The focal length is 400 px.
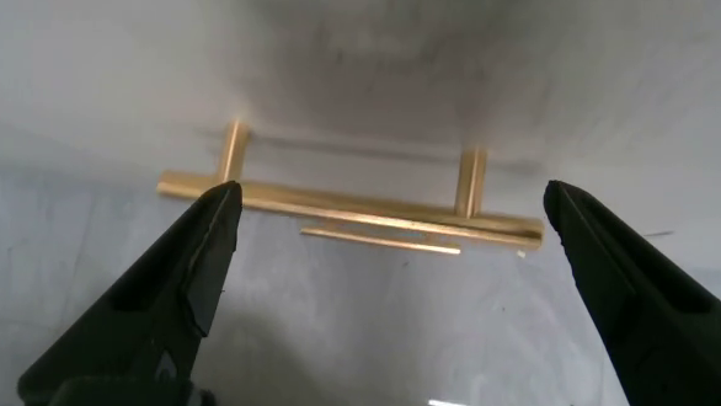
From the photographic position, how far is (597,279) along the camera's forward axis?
0.10m

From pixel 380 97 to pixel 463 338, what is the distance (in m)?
0.49

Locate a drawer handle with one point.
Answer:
(343, 206)

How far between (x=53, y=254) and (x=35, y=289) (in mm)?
62

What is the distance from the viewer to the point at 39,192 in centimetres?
62.1

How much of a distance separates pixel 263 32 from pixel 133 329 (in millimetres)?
72

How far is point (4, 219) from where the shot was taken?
0.63 m

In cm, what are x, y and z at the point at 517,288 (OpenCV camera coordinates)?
(20.6, 11.2, 52.5)

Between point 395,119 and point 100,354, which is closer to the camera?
point 100,354

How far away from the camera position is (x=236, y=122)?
157mm

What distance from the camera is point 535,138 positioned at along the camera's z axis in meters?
0.13

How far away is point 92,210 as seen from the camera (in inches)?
23.81

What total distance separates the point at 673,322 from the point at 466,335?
0.50 meters

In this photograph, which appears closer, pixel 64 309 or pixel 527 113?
pixel 527 113

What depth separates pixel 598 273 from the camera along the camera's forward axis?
0.317 feet

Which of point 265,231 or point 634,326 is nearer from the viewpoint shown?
point 634,326

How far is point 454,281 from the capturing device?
533mm

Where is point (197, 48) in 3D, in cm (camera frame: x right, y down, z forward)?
(-4.5, -4.3, 11.2)
